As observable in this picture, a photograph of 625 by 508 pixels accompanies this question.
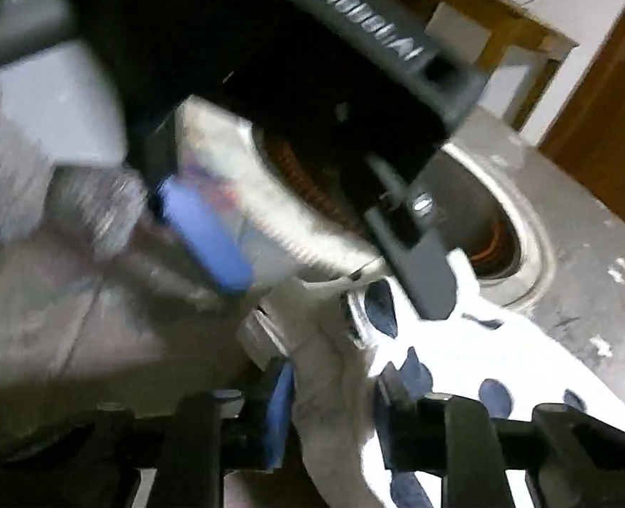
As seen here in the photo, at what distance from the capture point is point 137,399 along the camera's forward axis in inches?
7.24

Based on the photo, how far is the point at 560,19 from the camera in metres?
1.958

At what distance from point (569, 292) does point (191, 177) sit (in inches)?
11.67

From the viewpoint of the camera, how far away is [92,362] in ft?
0.614

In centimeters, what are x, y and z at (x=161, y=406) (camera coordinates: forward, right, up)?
(18.6, -5.7, -5.7)

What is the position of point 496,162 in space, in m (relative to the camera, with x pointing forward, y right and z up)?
(0.536, 0.198, 0.099)

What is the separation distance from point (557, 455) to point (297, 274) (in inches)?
8.64

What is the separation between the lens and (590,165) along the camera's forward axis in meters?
2.198

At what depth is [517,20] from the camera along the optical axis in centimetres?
139.9

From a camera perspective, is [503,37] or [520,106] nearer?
[503,37]

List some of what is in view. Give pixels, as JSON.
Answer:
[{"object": "garment", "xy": [472, 342]}]

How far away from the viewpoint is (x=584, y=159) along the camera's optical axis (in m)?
2.208

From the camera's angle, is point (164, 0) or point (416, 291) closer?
point (164, 0)

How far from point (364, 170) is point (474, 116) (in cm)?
54.6

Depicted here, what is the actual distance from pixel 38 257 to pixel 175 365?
80 mm

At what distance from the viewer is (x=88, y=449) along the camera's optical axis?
7.5 centimetres

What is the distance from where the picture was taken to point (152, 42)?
136 millimetres

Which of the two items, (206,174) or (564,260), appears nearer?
(206,174)
